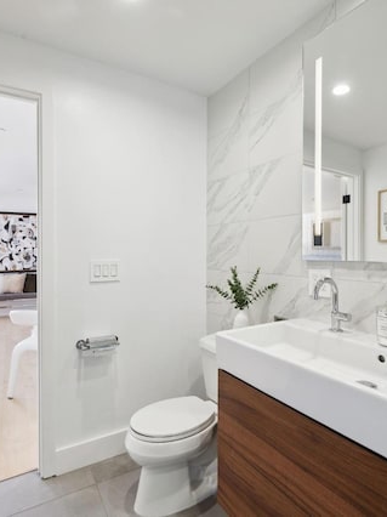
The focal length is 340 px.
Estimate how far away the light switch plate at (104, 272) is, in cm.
202.7
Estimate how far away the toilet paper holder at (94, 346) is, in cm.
195.9
